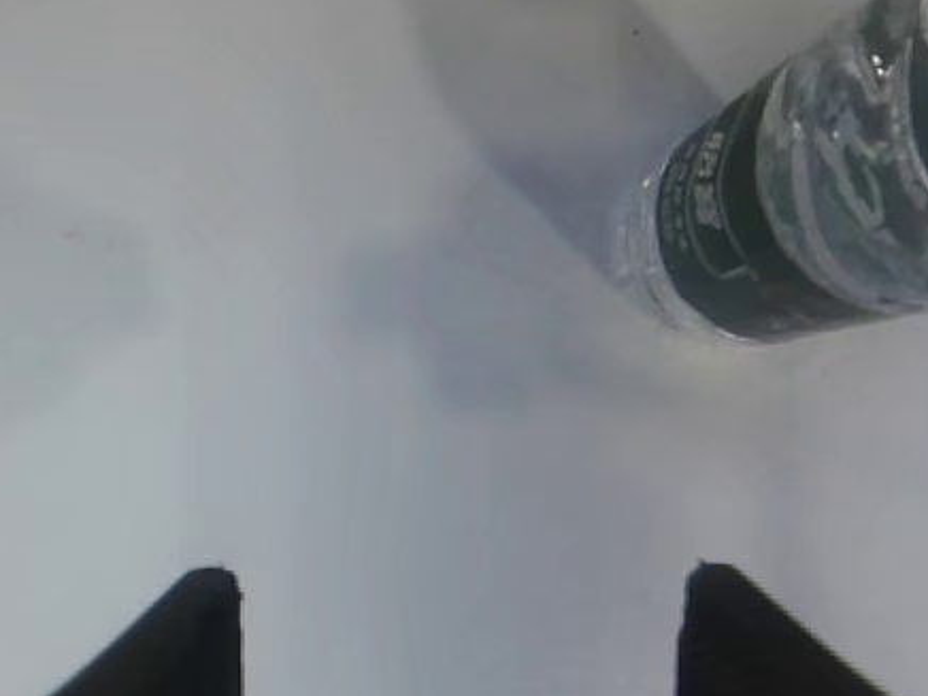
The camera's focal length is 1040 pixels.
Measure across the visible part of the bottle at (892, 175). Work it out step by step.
Real span ≈ 5.5 cm
Edge pixels: (859, 14), (920, 310)
Span in the image = sqrt((920 - 859)^2 + (310 - 14)^2) = 302 px
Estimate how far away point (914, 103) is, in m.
0.168
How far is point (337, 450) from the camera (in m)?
0.270
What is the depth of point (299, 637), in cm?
26.4
